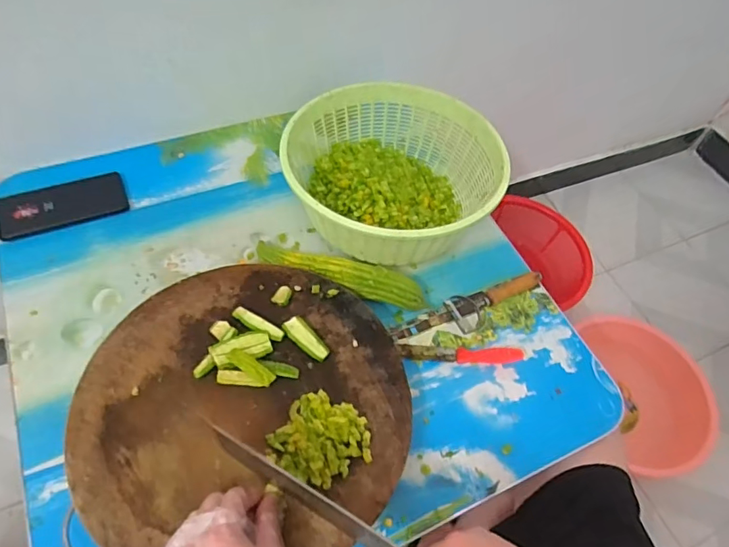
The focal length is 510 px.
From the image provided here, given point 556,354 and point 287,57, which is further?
point 287,57

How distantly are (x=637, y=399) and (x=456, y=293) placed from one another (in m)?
0.631

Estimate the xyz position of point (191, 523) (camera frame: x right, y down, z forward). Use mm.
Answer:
(-145, 210, 424)

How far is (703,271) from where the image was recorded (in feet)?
4.290

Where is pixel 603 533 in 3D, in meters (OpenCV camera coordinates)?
(0.259, 0.283, 0.549)

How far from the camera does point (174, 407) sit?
51.7cm

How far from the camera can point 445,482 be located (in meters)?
0.554

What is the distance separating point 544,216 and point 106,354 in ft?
3.446

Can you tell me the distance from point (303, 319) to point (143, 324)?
7.00 inches

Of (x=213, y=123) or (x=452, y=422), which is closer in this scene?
(x=452, y=422)

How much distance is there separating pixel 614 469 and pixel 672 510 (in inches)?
22.63

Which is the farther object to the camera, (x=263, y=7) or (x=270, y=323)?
(x=263, y=7)

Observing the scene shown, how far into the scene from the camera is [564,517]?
574mm

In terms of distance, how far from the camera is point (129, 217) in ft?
2.289

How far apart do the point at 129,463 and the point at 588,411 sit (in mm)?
512

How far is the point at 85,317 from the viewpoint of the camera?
619 mm

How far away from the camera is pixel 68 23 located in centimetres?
70.6

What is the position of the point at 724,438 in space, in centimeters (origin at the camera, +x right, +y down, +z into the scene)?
(73.1, 33.6, 102.7)

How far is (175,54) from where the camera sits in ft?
2.553

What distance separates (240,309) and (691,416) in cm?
94.1

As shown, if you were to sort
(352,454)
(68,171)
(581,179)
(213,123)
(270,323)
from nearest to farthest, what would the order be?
(352,454) < (270,323) < (68,171) < (213,123) < (581,179)

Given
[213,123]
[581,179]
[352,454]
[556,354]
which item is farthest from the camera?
[581,179]

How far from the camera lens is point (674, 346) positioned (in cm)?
102.9
